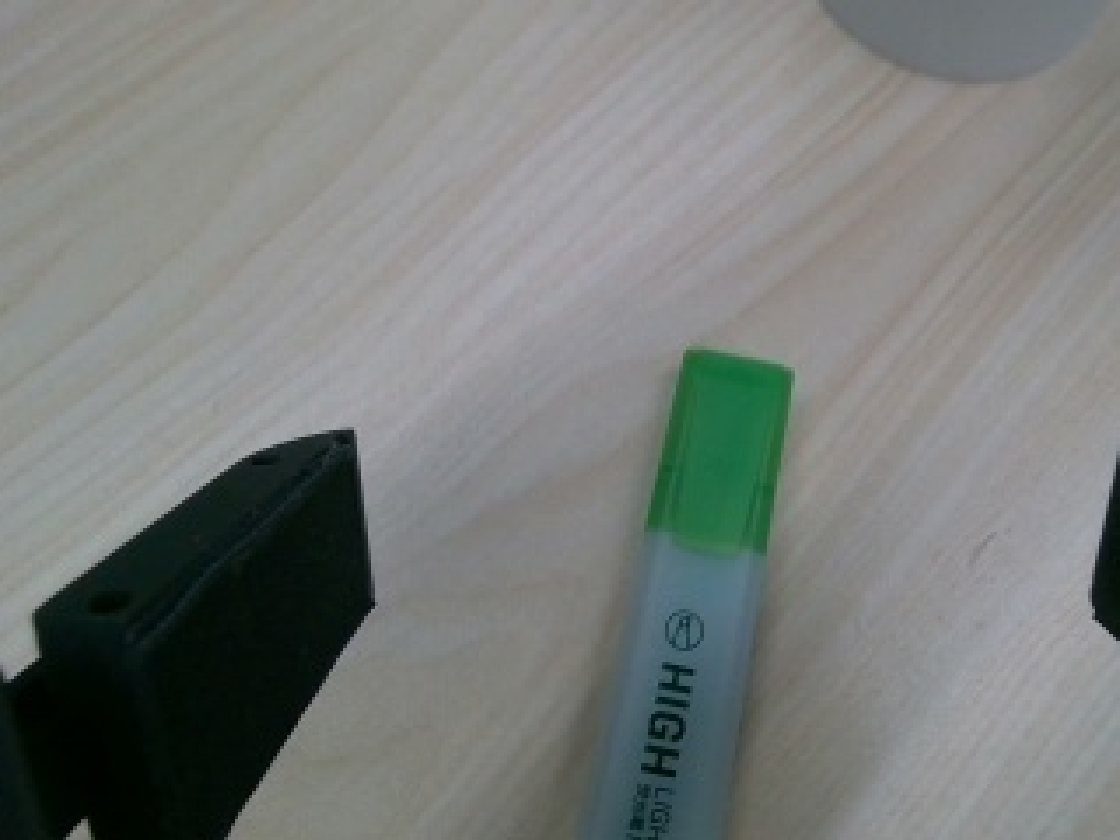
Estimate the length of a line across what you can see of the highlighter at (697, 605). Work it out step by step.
True size ~ 2.3 cm
Edges: (634, 592), (758, 618)
Apparent size = sqrt((758 - 634)**2 + (618 - 592)**2) = 127 px
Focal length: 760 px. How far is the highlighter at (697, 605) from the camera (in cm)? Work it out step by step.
Distance = focal length * true size / apparent size = 760 * 2.3 / 127 = 13.8 cm
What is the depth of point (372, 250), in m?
0.179
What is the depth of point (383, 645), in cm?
15.0
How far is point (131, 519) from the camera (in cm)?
15.7
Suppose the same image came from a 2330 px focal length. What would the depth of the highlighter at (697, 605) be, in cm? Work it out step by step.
Distance = focal length * true size / apparent size = 2330 * 2.3 / 127 = 42.2 cm
